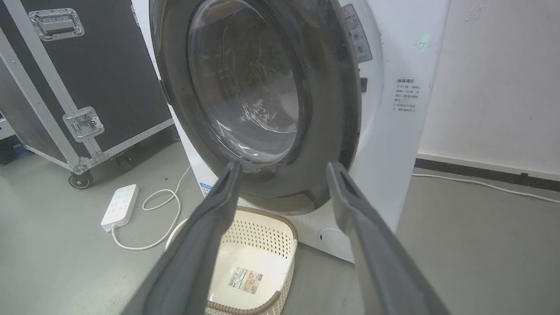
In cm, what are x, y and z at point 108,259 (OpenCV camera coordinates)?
(-56.6, 34.0, 68.4)

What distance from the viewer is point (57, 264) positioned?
26.77 inches

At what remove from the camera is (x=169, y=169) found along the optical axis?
1122mm

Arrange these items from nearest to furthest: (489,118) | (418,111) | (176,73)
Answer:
1. (418,111)
2. (176,73)
3. (489,118)

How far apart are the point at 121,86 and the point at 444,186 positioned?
1.447 m

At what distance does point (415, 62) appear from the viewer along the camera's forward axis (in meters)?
0.268

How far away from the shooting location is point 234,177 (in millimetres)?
101

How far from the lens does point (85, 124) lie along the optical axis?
89.3 cm

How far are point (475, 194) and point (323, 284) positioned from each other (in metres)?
0.624

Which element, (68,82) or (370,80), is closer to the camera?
(370,80)

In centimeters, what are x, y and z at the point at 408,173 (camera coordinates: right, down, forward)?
(21.2, 2.7, 34.8)

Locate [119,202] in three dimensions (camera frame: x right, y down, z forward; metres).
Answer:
(-0.678, 0.194, 0.888)

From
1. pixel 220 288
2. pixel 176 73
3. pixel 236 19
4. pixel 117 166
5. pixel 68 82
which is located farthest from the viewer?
pixel 117 166

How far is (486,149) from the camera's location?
0.710 meters

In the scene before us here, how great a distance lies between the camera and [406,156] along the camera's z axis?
0.335 m

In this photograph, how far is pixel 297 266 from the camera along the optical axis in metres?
0.589

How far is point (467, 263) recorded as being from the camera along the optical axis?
533mm

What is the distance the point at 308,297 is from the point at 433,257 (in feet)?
1.160

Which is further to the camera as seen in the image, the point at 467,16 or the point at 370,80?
the point at 467,16

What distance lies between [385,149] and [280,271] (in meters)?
0.429

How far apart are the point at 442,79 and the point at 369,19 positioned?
0.574 m

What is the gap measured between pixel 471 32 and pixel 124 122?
1.413 meters

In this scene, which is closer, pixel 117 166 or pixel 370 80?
pixel 370 80
